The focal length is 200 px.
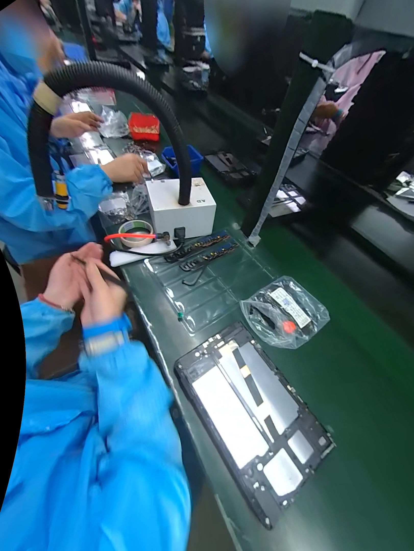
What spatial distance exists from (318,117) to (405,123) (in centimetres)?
58.1

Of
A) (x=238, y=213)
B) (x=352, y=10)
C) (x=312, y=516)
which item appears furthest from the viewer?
(x=238, y=213)

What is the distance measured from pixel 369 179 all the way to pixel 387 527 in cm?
115.8

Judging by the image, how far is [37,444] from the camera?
0.666ft

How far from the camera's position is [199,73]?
6.494 ft

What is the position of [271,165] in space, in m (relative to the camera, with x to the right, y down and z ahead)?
(0.224, -0.382, 0.687)

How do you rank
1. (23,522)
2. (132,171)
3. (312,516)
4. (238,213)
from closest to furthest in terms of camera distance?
(23,522) < (312,516) < (132,171) < (238,213)

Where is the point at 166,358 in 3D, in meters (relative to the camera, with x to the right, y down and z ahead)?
(-0.076, 0.158, 0.377)

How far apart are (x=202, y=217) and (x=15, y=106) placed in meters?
0.59

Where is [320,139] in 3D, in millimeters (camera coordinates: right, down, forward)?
(769, -918, 1338)

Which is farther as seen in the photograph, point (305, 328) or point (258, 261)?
point (258, 261)

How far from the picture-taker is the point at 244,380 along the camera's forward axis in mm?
343

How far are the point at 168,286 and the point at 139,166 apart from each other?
38.2 cm

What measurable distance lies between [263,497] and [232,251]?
0.46 meters

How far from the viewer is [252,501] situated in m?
0.27

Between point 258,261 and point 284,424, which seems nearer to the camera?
point 284,424

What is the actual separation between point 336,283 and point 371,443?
1.241ft

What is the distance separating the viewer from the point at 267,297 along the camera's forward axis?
0.47 metres

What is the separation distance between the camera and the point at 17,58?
0.85m

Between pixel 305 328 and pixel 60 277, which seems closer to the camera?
pixel 60 277

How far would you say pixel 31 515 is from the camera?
0.15 meters

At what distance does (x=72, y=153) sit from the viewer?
0.75 meters

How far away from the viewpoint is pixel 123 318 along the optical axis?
30.5cm
